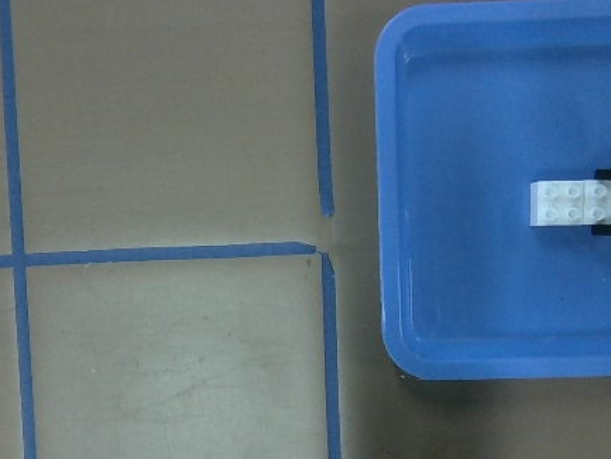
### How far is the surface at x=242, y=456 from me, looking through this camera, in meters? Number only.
0.502

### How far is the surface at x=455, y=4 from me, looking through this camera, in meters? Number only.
0.468

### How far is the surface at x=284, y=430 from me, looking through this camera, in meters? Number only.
0.501

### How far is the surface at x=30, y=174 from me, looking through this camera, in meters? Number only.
0.514

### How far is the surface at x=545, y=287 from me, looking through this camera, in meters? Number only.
0.492

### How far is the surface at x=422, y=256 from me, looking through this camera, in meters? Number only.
0.496

